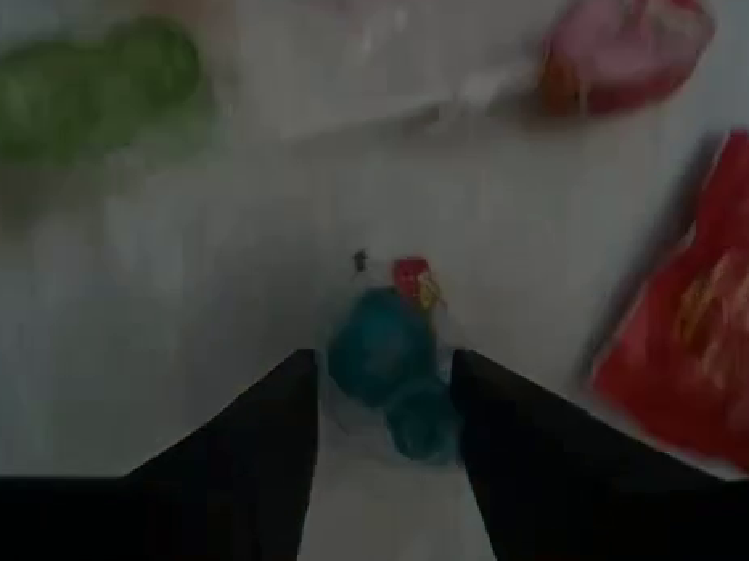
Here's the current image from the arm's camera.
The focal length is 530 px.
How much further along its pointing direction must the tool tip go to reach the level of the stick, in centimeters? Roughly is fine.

1 centimeter.

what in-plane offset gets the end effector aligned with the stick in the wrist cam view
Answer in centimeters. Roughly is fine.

4 centimeters right / 6 centimeters up.

